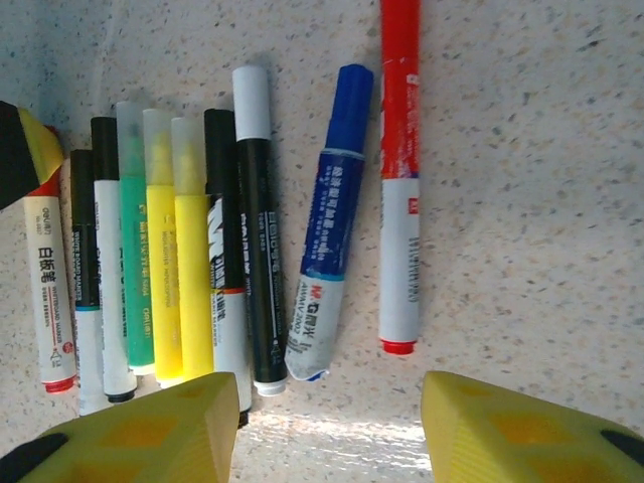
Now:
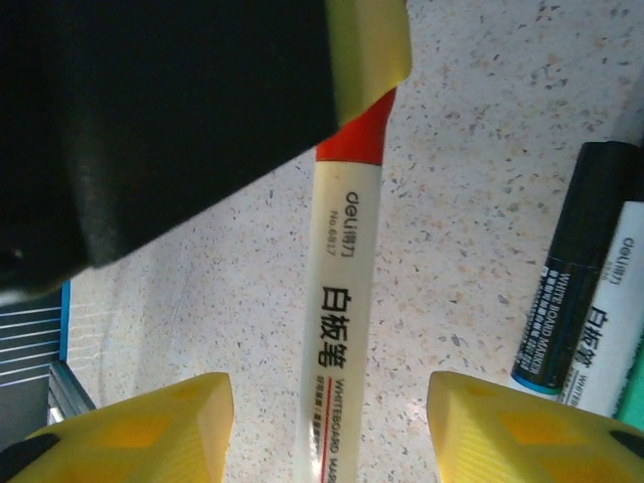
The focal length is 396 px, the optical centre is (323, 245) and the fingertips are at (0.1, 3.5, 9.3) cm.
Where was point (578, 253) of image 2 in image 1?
[79, 216]
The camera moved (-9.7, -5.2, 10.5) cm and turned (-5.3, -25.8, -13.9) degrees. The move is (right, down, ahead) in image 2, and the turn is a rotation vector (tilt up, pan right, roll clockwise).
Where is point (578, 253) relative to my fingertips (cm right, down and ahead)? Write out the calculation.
Match in image 1: (79, 216)
Lens distortion: small
Corrected for the turn = (79, 216) rotated by (5.3, 25.8, 13.9) degrees = (295, 155)
Shift in x = 295 − 578 = -283 px
Pixels from centre = 295 − 323 = -28 px
Depth = (focal length × move right − pixels from centre × move ahead) / shift = (396 × (-9.7) − (-28) × 10.5) / (-283) = (-3841.2 − (-294)) / (-283) = -3547.2 / (-283) = 12.5 cm
Right of the camera ≈ 8.2 cm
Down from the camera ≈ 0.2 cm
Offset = (right, down, depth) − fingertips = (8.2, 0.2, 12.5) − (0.1, 3.5, 9.3) = (8.1, -3.3, 3.2) cm
Is that point where the fingertips would close? no
